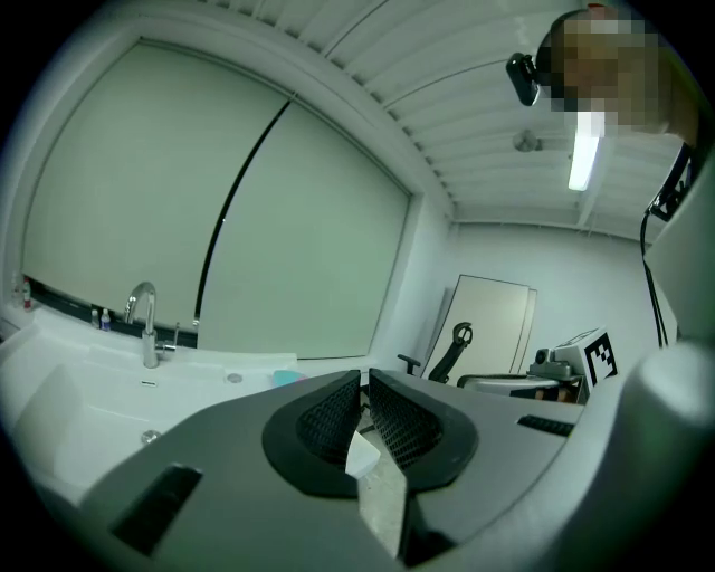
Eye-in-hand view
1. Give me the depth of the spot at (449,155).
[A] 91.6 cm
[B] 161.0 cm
B
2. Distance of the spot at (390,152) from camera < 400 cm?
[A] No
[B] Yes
B
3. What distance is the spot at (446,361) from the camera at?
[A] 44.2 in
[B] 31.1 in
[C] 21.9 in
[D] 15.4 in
A
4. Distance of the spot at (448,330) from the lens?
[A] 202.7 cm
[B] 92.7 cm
A
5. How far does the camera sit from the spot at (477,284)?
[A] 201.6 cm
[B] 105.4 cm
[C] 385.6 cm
A
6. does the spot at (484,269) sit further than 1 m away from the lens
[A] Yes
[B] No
A
